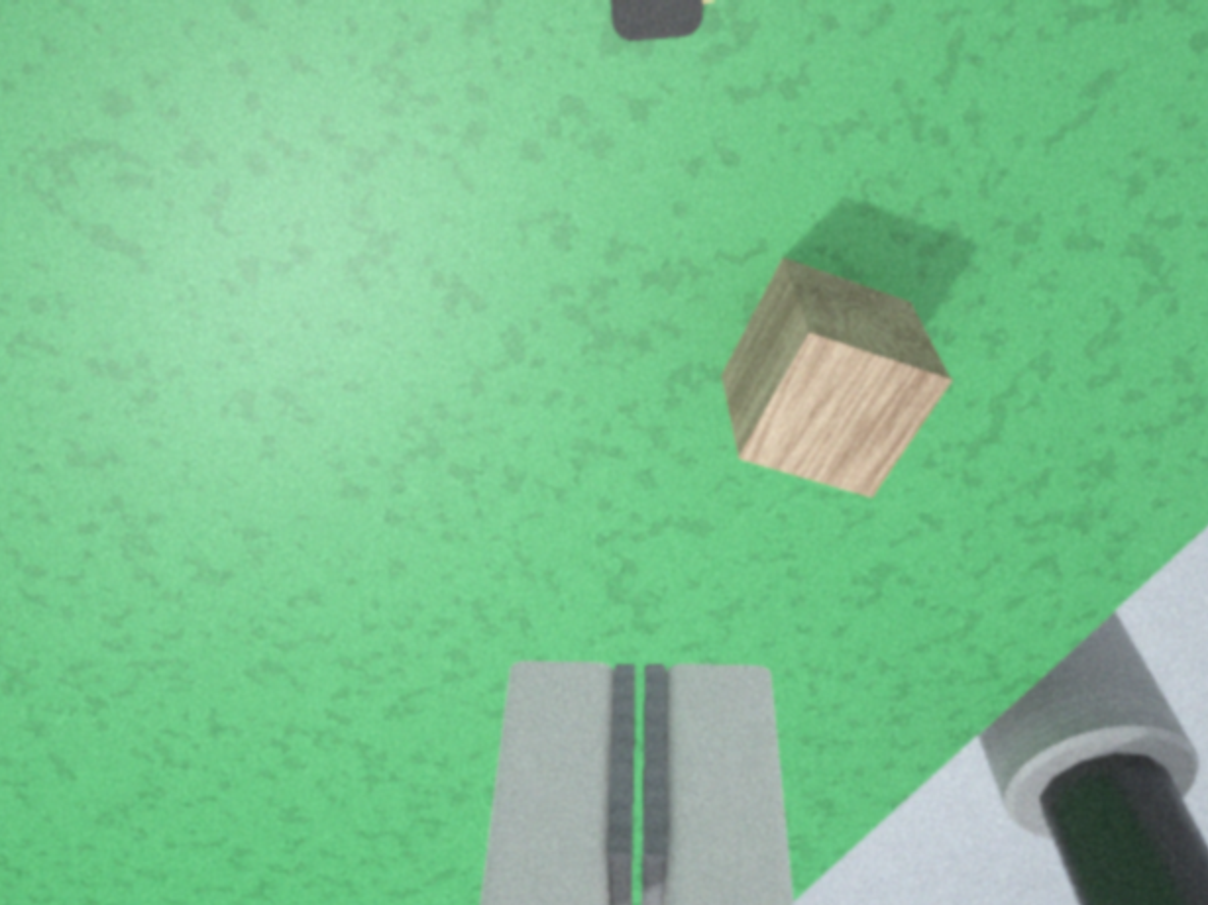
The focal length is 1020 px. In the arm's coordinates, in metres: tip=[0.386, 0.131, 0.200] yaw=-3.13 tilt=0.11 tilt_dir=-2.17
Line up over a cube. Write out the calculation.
Cube: pixel (831, 379)
Going straight down, the gripper lands at: (600, 82)
Offset right in the picture ≈ 0.066 m
Offset up in the picture ≈ -0.072 m
Picture right, in the arm's axes = (cos(yaw), sin(yaw)) = (cos(-3.13), sin(-3.13)) = (-1.000, -0.012)
Picture up, in the arm's axes = (-sin(yaw), cos(yaw)) = (0.012, -1.000)
Move = offset right · picture right + offset up · picture up = 0.066 · (-1.000, -0.012) + (-0.072) · (0.012, -1.000) = (-0.067, 0.071) m
Goal = tip + move = (0.386, 0.131) + (-0.067, 0.071) = (0.319, 0.202) m
Distance to move = √((-0.067)² + 0.071²) = 0.098 m
Already lined up (within 0.02 m)? 0.098 ≥ 0.02, so no
